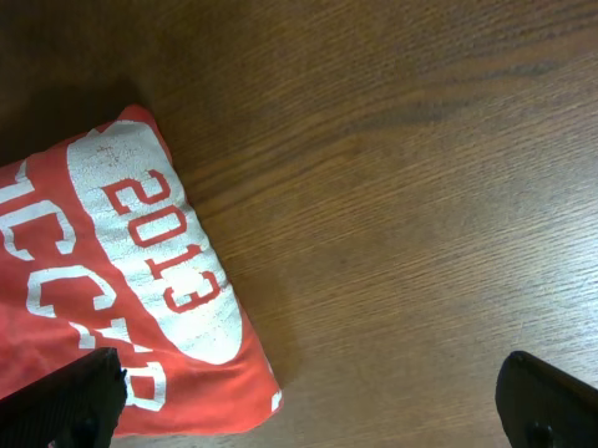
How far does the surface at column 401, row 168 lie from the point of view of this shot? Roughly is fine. ~21 cm
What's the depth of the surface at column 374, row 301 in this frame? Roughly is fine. ~23 cm
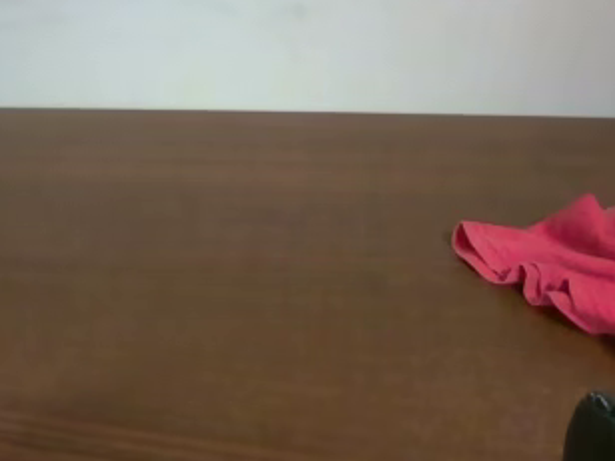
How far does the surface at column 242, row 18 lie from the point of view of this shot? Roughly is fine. ~59 cm
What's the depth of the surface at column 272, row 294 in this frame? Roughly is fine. ~39 cm
